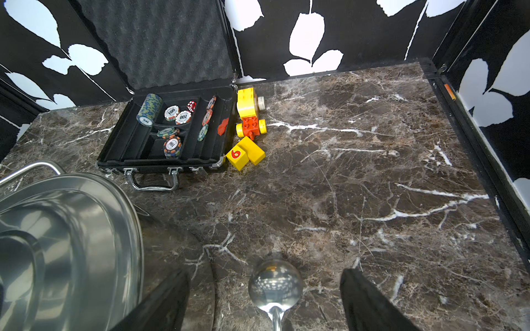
Question: Is the fingertip distance to the spoon at (275,283) shorter than 4 inches?
Answer: No.

